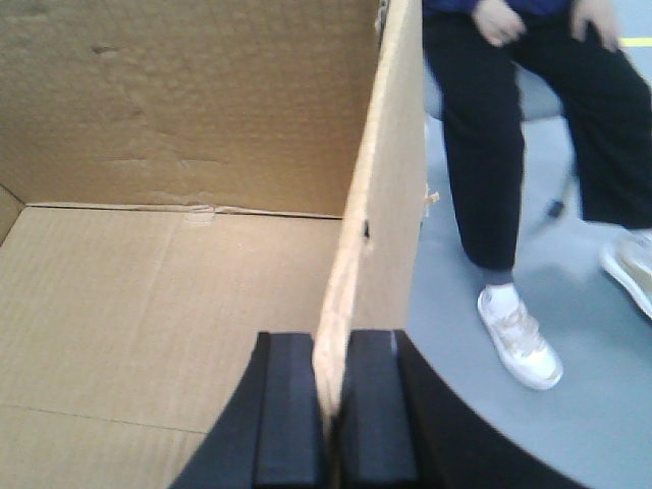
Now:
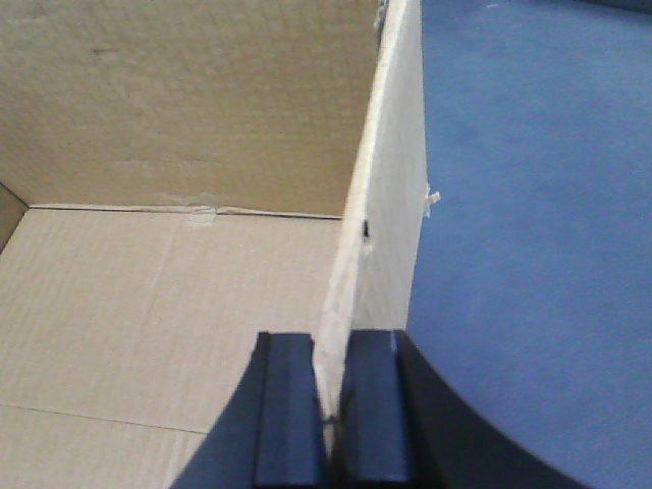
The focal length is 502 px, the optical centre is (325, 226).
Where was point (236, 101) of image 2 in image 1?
[236, 100]
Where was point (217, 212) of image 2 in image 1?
[215, 211]
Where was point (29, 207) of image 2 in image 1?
[25, 205]
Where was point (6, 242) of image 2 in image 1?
[3, 241]
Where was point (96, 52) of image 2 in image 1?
[95, 50]
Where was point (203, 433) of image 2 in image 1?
[202, 433]
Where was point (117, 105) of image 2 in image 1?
[116, 103]
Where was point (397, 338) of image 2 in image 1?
on the gripper
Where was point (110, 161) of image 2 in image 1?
[108, 160]
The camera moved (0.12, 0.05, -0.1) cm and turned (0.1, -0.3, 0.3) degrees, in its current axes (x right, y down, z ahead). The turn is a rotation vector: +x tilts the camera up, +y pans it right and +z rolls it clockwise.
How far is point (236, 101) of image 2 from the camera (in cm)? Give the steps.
Match in image 1: (236, 100)
Lens distortion: small
Corrected for the turn = (236, 100) rotated by (-0.1, 0.3, -0.3) degrees = (238, 102)
Disparity in x = 238 − 236 = 2 px, too small to triangulate
Depth by eye ≈ 27.3 cm
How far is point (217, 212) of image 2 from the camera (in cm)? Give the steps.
Match in image 1: (215, 211)
Lens distortion: small
Corrected for the turn = (215, 211) rotated by (-0.1, 0.3, -0.3) degrees = (218, 212)
Disparity in x = 218 − 217 = 1 px, too small to triangulate
Depth by eye ≈ 36.3 cm
